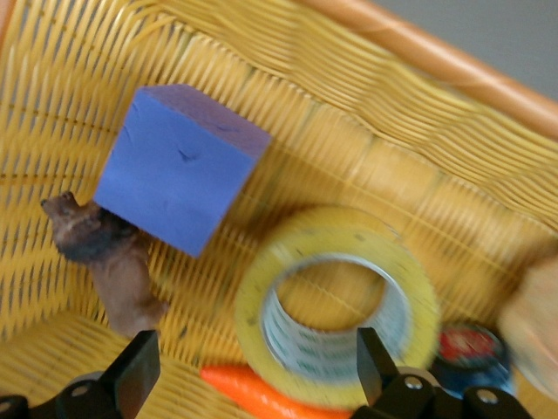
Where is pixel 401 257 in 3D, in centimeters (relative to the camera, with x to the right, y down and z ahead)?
(6.1, 2.4, 17.1)

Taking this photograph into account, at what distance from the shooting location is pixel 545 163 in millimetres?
150

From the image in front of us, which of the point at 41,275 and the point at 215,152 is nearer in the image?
the point at 215,152

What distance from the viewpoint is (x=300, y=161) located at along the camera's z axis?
20.3 centimetres

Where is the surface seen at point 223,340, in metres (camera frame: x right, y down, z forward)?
(-0.042, 0.094, 0.243)

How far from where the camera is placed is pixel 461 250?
0.209m

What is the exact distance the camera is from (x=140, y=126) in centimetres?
15.2

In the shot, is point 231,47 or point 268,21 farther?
point 231,47

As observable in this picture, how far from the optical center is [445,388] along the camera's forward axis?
0.195m

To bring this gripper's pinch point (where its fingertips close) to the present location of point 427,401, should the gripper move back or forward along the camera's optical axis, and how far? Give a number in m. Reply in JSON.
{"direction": "back", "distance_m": 0.067}

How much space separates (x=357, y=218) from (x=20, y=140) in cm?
18.3

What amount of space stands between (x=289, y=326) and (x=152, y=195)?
12.8 cm

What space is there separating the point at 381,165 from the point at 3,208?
0.696ft

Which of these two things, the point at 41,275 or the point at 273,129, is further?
the point at 41,275

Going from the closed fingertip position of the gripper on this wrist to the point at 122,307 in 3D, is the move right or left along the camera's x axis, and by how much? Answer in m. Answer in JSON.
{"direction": "left", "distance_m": 0.080}

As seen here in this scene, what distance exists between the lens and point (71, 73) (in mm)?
178

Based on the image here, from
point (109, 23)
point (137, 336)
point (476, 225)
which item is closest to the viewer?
point (137, 336)

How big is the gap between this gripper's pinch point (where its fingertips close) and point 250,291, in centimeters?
2.6

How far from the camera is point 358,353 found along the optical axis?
0.147 m

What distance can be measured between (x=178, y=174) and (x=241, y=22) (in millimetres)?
76

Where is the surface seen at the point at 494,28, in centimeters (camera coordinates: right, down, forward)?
(11.8, -10.1, 18.5)

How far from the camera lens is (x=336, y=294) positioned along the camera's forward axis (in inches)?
8.92

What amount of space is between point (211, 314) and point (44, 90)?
0.548 ft

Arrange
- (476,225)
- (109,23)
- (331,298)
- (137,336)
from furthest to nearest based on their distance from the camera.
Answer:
(331,298) > (476,225) > (109,23) > (137,336)

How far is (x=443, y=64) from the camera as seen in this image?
0.127 meters

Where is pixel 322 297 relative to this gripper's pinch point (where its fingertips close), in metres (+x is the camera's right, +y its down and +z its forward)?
(0.039, -0.001, 0.064)

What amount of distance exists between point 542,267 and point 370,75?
14.7cm
